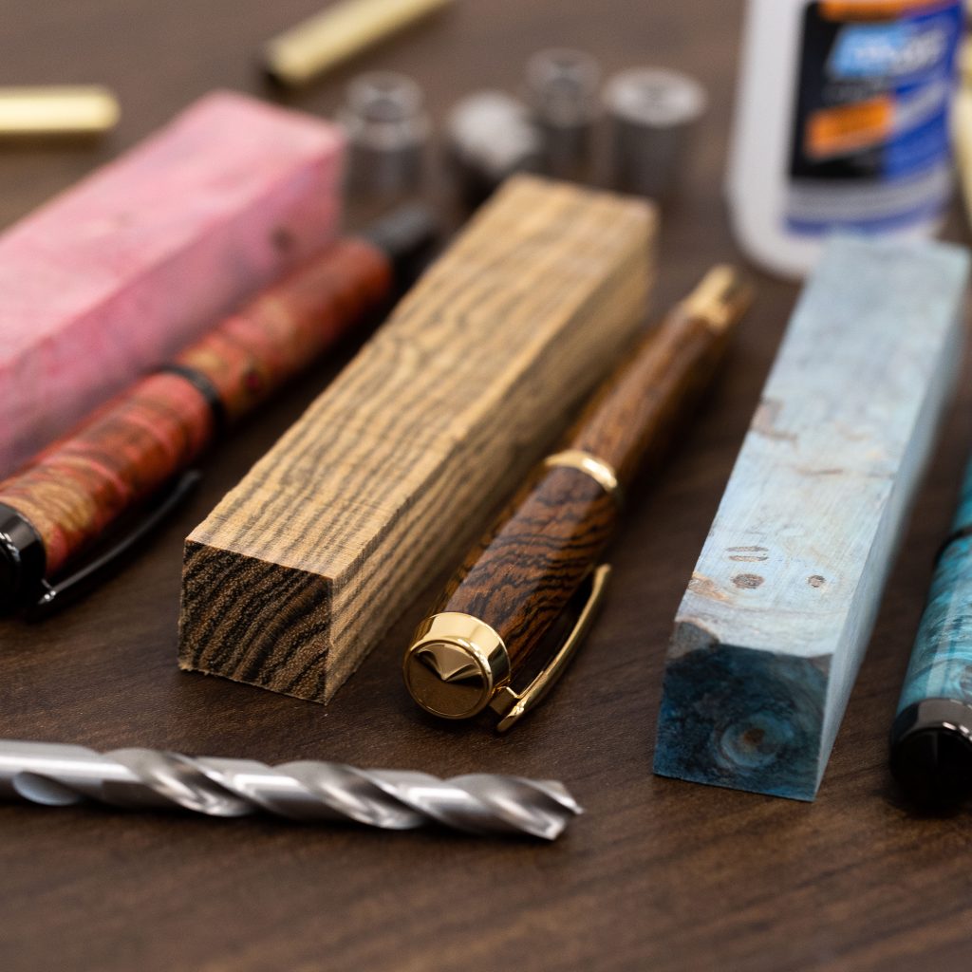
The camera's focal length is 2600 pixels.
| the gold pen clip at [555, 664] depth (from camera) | 357 mm |
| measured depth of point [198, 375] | 390 mm |
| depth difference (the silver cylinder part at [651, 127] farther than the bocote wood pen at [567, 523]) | 113 mm |
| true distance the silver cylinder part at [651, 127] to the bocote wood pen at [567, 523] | 135 mm |
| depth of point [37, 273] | 391 mm |
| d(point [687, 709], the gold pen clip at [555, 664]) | 26 mm |
